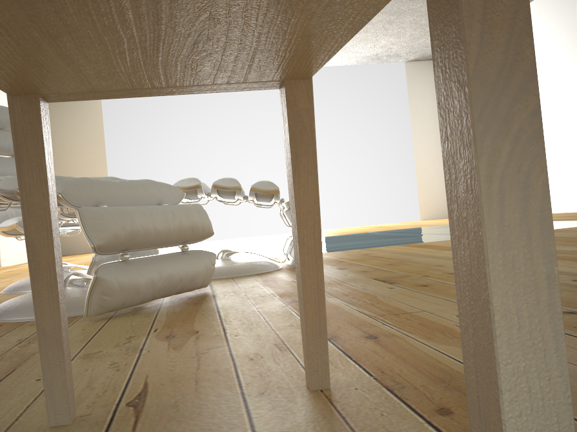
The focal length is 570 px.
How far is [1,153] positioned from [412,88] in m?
6.99

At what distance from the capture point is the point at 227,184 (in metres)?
2.36

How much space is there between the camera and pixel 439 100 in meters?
0.33

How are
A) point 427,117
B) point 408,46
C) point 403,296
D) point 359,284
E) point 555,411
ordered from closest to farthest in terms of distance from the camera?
1. point 555,411
2. point 403,296
3. point 359,284
4. point 408,46
5. point 427,117

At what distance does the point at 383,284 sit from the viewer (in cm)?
170

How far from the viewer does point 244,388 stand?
0.77 m

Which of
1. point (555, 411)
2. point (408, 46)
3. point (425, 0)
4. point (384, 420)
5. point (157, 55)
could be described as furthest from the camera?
point (408, 46)

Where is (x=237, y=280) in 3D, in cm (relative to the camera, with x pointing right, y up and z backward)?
(-20, -25, -221)

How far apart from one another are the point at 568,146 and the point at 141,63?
6.54 metres

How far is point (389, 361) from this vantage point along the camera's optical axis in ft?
2.76

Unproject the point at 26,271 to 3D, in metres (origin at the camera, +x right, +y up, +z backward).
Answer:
(-2.07, -0.43, -4.46)

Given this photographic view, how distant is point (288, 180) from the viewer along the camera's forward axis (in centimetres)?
73

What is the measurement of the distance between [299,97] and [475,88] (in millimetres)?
411

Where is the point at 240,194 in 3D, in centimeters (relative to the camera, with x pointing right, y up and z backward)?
(-20, 9, -239)

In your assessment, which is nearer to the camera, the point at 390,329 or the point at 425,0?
the point at 390,329

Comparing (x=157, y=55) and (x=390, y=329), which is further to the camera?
(x=390, y=329)

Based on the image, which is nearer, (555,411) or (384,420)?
(555,411)

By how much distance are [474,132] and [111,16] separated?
0.95ft

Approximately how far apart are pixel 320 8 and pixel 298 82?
0.76 feet

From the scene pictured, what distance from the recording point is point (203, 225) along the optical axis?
1874mm

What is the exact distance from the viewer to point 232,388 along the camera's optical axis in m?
0.77

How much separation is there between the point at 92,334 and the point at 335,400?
2.56 ft

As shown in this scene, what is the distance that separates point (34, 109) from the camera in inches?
25.2
